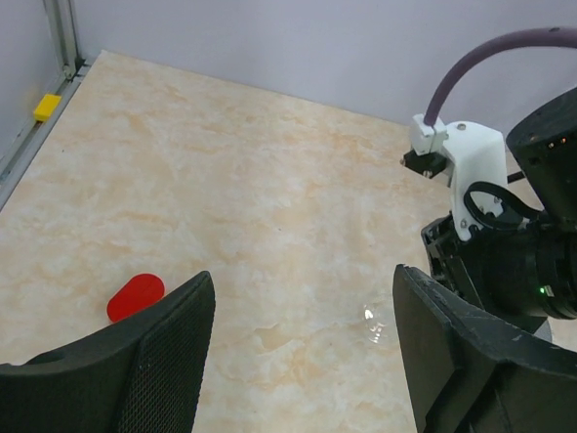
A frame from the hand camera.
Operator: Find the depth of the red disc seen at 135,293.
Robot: 435 mm
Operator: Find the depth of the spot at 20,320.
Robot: 426 mm
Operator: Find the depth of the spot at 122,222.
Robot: 522 mm
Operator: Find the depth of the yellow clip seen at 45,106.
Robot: 656 mm
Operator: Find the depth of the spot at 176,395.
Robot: 104 mm
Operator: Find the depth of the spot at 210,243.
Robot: 533 mm
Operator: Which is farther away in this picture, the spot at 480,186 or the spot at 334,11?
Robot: The spot at 334,11
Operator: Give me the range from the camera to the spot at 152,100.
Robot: 674 mm
